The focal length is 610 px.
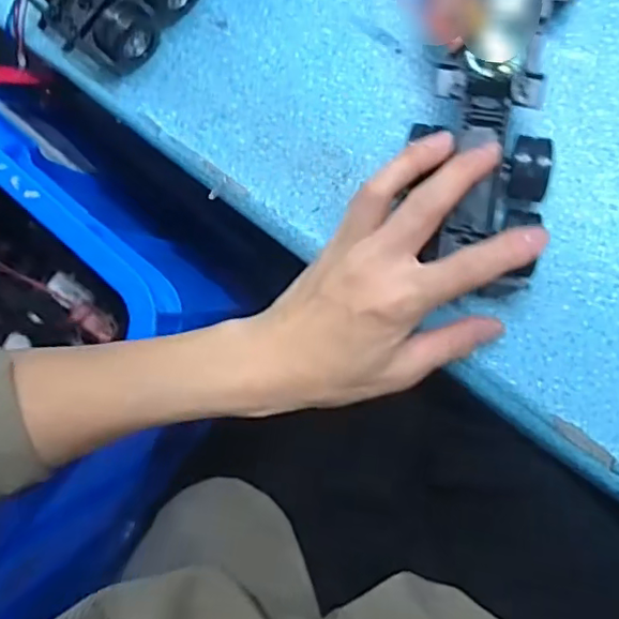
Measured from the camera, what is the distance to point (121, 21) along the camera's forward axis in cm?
32.4

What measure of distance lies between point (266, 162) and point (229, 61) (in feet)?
0.211

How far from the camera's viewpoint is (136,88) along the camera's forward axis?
1.164ft

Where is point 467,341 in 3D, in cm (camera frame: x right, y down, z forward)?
(7.8, 1.3, 29.7)

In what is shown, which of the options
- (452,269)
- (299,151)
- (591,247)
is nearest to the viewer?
(452,269)

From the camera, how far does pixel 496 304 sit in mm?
315

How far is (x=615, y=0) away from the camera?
290 mm

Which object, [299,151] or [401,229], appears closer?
[401,229]

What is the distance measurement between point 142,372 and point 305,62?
18.6 cm

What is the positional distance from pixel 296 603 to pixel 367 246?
0.214 m

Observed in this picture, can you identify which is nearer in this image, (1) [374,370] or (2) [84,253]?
(1) [374,370]

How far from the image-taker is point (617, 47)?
0.958ft

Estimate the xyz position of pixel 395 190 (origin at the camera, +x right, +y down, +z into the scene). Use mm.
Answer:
(41, -58, 279)

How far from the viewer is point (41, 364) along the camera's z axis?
30.9 centimetres

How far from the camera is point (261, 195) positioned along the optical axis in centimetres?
34.1

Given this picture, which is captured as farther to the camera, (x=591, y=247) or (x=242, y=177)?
(x=242, y=177)

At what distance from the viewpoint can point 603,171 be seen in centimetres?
29.7

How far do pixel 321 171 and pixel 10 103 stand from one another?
356 mm

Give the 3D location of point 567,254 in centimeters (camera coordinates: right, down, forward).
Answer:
(13.5, -3.0, 30.5)

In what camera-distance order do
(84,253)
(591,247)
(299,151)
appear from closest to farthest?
1. (591,247)
2. (299,151)
3. (84,253)

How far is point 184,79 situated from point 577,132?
0.224 meters

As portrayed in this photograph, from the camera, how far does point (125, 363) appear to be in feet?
1.003

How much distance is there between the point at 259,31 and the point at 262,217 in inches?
4.28
